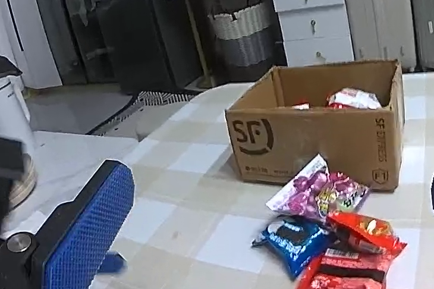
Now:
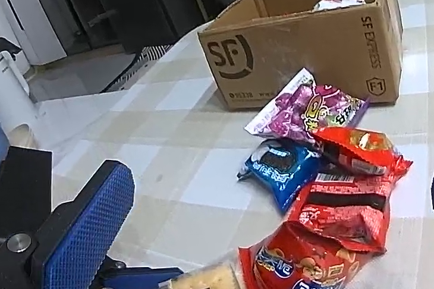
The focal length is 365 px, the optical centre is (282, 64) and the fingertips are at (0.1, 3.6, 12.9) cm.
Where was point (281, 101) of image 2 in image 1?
[298, 183]
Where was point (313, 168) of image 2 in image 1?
[322, 243]
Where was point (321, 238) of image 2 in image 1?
out of view
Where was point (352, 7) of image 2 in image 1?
[369, 109]
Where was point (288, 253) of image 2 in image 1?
out of view
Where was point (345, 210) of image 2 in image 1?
[350, 280]
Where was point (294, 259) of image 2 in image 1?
out of view
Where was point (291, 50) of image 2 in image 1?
[310, 138]
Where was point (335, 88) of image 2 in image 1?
[345, 176]
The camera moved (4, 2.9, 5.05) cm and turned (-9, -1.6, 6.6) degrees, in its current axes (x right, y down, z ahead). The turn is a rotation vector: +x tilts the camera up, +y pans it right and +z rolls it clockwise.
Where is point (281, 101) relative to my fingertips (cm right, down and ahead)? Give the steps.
In image 1: (298, 183)
Lens distortion: small
Corrected for the turn = (298, 183) rotated by (9, 1.6, -6.6) degrees = (317, 119)
Parallax in x = 317 - 281 = 36 px
Pixels from centre = 317 - 282 = 35 px
Depth = (focal length * move right - pixels from centre * move ahead) / parallax = (365 * 4 - 35 * 5.05) / 36 = (1460 - 176.75) / 36 = 1283.25 / 36 = 35.6 cm
Right of the camera = (x - centre x) * depth / focal length = (281 - 282) * 35.6 / 365 = -0.1 cm
Down from the camera = (y - centre y) * depth / focal length = (101 - 64) * 35.6 / 365 = 3.6 cm
From the fingertips = (right, down, depth) - fingertips = (-0.1, 3.6, 35.6) - (0.1, 3.6, 12.9) = (-0.2, 0.0, 22.7) cm
Between the fingers? no
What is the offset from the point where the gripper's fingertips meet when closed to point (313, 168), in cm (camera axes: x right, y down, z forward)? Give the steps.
In image 1: (322, 243)
Lens distortion: too large to triangulate
Estimated depth: about 30.9 cm
Right of the camera: about 2.7 cm
Down from the camera: about 9.0 cm
From the fingertips = (right, down, depth) - fingertips = (2.7, 9.0, 30.9) - (0.1, 3.6, 12.9) = (2.6, 5.4, 18.0) cm
Between the fingers? no
